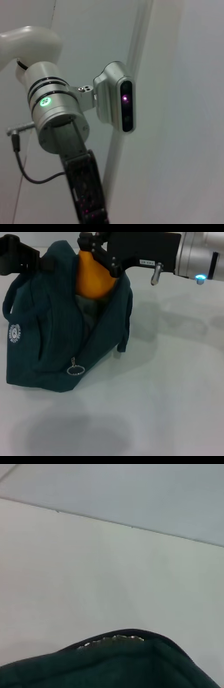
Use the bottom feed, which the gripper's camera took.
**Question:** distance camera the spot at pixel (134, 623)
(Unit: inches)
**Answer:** 22.6

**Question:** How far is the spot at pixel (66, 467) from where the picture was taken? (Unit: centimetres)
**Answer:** 49.7

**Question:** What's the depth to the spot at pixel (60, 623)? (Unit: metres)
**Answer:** 0.487

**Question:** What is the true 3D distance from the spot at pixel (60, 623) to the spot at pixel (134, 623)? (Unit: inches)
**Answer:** 4.4

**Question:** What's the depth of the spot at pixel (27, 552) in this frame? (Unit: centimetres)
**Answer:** 50.1

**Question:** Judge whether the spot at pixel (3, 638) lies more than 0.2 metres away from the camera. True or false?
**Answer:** true

